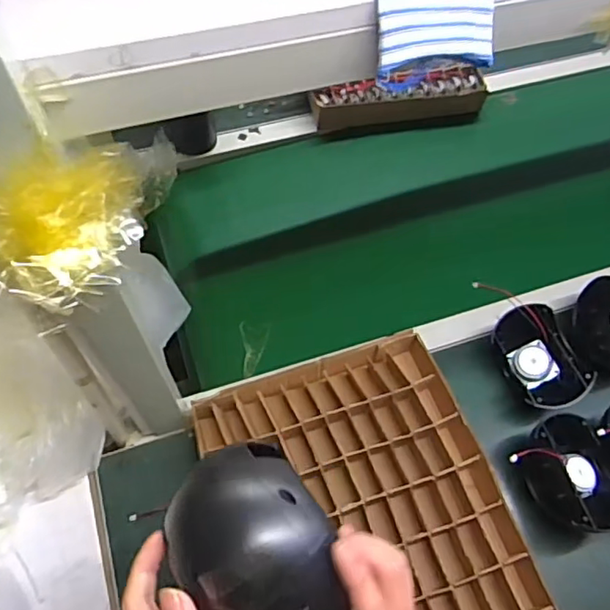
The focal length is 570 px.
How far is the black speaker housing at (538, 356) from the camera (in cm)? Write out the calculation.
Opposite edges: (507, 311), (572, 404)
Physical size ~ 14.7 cm
Apparent size = sqrt((572 - 507)**2 + (404 - 311)**2) = 113 px
Depth = focal length * physical size / apparent size = 570 * 14.7 / 113 = 74.2 cm
